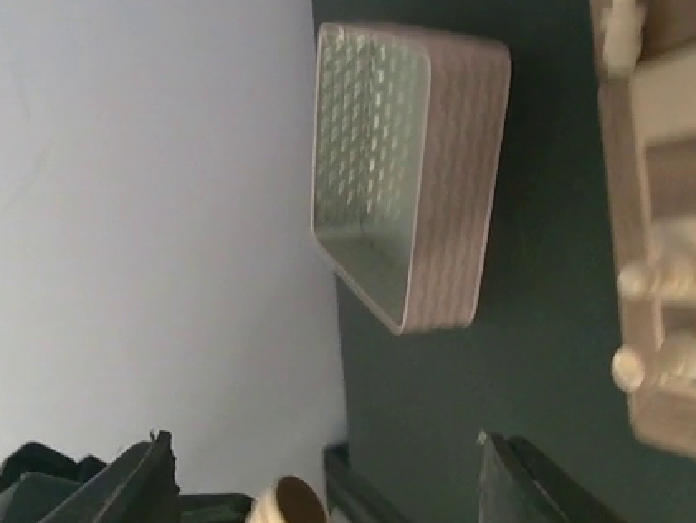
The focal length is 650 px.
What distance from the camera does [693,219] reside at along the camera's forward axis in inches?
9.04

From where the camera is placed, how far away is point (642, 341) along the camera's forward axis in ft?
0.84

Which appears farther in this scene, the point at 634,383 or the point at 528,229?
the point at 528,229

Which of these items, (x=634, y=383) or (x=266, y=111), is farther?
(x=266, y=111)

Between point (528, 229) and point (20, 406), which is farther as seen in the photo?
point (20, 406)

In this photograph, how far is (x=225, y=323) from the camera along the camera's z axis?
683mm

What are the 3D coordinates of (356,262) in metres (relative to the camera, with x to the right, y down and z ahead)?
(0.006, 0.000, 0.497)

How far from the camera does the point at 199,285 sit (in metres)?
0.67

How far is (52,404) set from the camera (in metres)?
0.62

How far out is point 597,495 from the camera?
0.33 m

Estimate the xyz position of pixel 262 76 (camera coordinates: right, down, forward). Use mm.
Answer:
(-93, -198, 686)

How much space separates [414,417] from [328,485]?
24.8 centimetres

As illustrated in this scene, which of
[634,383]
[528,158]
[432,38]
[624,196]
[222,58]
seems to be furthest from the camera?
[222,58]

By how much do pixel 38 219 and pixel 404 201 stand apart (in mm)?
361

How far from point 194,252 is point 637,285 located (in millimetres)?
514

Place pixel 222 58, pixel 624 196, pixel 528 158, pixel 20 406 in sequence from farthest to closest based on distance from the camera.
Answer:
pixel 222 58 > pixel 20 406 > pixel 528 158 > pixel 624 196

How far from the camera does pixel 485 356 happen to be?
0.41 m

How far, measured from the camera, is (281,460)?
0.71 m

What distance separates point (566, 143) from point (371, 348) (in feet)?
0.99

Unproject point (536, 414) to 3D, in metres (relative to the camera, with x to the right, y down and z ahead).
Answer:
(0.104, 0.085, 0.366)

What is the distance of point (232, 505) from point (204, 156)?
562mm

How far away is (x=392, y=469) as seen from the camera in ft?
1.84

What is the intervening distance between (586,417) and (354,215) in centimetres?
26.7
